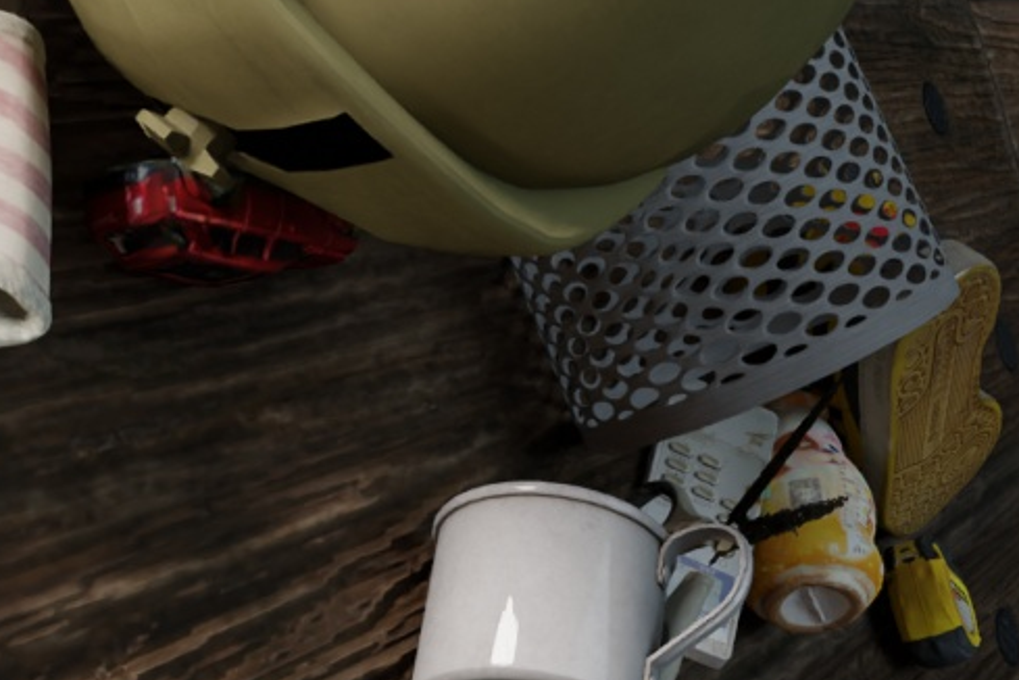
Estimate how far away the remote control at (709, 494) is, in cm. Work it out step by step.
Edge pixels: (752, 408), (698, 668)
Actual span across the view ≈ 11.0 cm
Apparent span = √((752 − 698)² + (668 − 408)²) = 266 px
Focal length ≈ 1910 px
Distance = focal length × actual span / apparent span = 1910 × 11.0 / 266 = 79.0 cm
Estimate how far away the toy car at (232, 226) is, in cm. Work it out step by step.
Edge pixels: (91, 208), (358, 243)
Actual span across the view ≈ 8.2 cm
Apparent span = √((358 − 91)² + (243 − 208)²) = 269 px
Distance = focal length × actual span / apparent span = 1910 × 8.2 / 269 = 58.2 cm
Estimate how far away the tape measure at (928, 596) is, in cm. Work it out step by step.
Edge pixels: (913, 540), (947, 666)
Actual span across the view ≈ 6.6 cm
Apparent span = √((947 − 913)² + (666 − 540)²) = 131 px
Distance = focal length × actual span / apparent span = 1910 × 6.6 / 131 = 96.2 cm
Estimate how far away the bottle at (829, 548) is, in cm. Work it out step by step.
Edge pixels: (823, 418), (812, 634)
Actual span across the view ≈ 9.6 cm
Apparent span = √((823 − 812)² + (634 − 418)²) = 216 px
Distance = focal length × actual span / apparent span = 1910 × 9.6 / 216 = 84.9 cm
